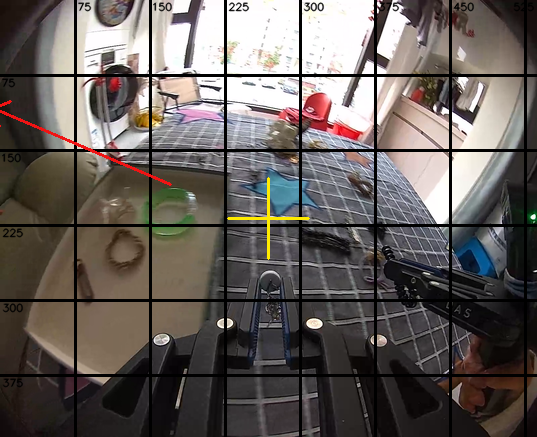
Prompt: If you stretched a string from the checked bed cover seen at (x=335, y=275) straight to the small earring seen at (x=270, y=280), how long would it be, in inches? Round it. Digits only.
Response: 6

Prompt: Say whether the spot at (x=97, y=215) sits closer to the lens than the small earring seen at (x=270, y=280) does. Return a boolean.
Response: False

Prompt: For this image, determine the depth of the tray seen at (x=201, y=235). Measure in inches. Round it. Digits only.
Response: 10

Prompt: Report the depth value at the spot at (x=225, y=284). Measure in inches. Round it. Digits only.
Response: 9

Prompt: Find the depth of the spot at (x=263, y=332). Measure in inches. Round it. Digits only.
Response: 8

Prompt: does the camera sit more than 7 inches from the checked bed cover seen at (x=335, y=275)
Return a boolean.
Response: True

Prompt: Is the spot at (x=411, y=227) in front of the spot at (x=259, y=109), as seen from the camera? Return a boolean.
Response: True

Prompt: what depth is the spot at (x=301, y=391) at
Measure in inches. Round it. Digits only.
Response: 6

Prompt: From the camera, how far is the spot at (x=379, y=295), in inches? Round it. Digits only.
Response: 10

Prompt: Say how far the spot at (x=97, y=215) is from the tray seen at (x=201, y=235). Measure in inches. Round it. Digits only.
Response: 7

